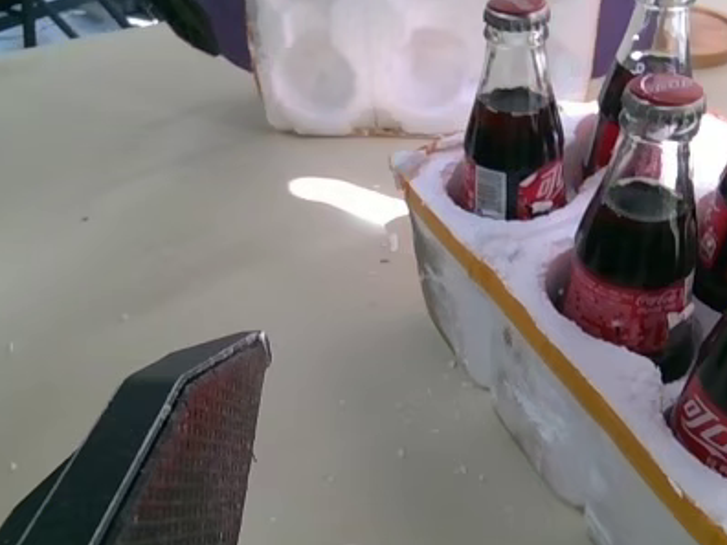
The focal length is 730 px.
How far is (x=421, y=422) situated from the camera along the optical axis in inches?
14.83

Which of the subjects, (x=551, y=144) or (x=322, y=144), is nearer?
(x=551, y=144)

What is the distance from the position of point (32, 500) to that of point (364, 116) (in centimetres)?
53.9

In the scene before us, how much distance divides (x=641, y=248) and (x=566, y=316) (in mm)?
47

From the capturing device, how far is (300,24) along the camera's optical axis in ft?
1.790

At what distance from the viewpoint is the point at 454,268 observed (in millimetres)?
343

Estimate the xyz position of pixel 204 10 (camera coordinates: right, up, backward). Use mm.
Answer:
(-117, 195, -557)

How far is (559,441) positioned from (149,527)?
25.9 cm

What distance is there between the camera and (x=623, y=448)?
0.240 m

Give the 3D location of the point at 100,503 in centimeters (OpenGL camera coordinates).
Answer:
(-2.2, -2.0, -6.2)

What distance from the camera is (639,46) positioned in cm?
34.3

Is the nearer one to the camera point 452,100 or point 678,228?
point 678,228

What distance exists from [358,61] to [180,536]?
518 millimetres

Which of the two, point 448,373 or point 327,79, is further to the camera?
point 327,79

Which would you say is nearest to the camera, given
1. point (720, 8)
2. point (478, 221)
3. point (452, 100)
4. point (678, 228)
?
point (678, 228)

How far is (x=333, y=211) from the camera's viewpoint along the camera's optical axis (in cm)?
53.9

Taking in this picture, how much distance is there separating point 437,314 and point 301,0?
271mm

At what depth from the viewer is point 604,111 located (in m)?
0.358

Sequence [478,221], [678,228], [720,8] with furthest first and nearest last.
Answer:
[720,8], [478,221], [678,228]

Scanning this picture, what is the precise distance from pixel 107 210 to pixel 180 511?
0.522 metres

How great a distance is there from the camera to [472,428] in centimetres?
36.9

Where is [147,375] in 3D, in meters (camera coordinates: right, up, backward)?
(-0.024, -0.011, -0.082)

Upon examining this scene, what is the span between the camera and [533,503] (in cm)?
33.1
